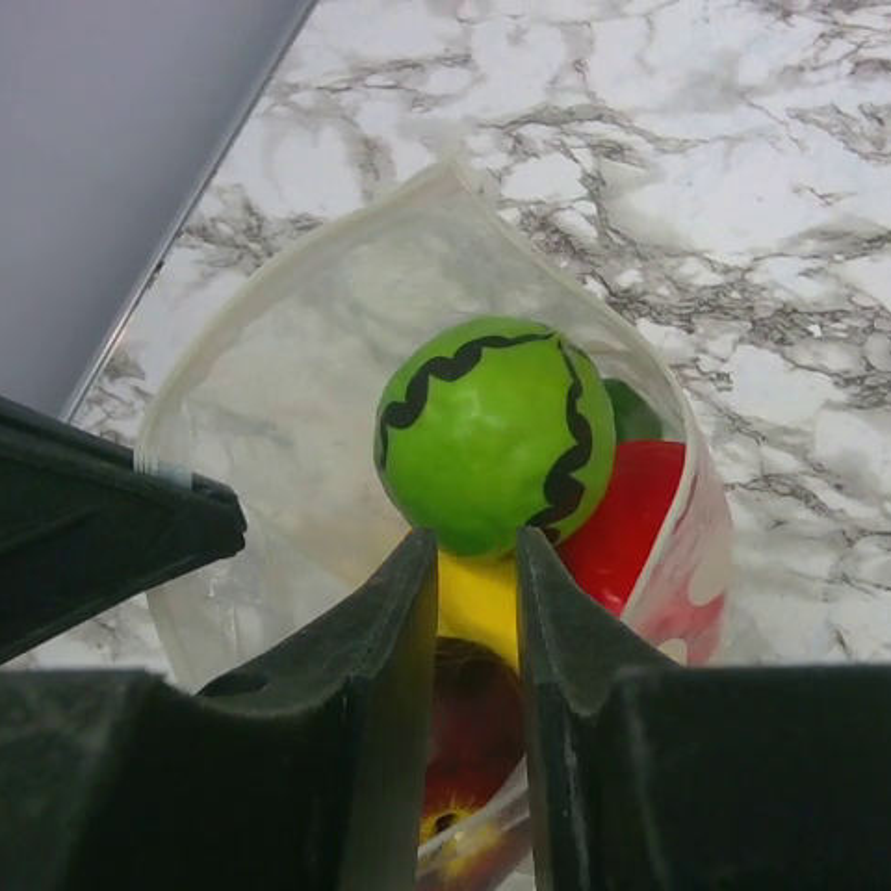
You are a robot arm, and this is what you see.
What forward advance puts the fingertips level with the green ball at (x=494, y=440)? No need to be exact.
Approximately 5 centimeters
